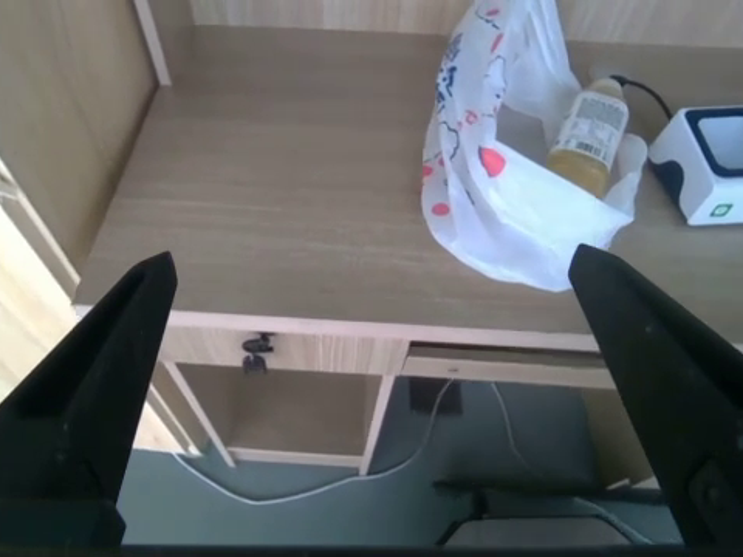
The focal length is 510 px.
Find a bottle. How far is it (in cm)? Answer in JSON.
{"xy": [582, 152], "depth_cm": 50.8}
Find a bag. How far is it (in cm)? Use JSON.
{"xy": [511, 217], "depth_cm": 44.8}
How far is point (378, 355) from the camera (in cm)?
55.4
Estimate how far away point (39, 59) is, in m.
0.431
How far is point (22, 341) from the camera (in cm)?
64.5
